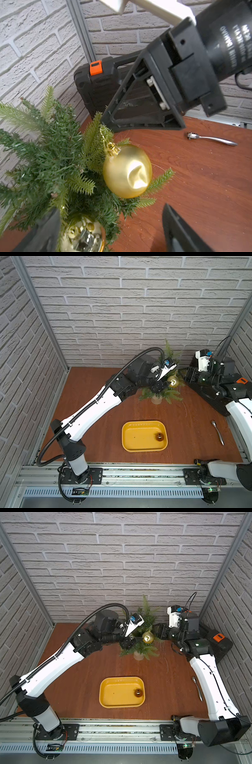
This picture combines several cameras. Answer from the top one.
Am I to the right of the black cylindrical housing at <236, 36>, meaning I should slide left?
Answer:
no
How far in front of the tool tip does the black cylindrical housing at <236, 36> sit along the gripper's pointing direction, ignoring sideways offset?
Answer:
The black cylindrical housing at <236, 36> is 2.3 in ahead.
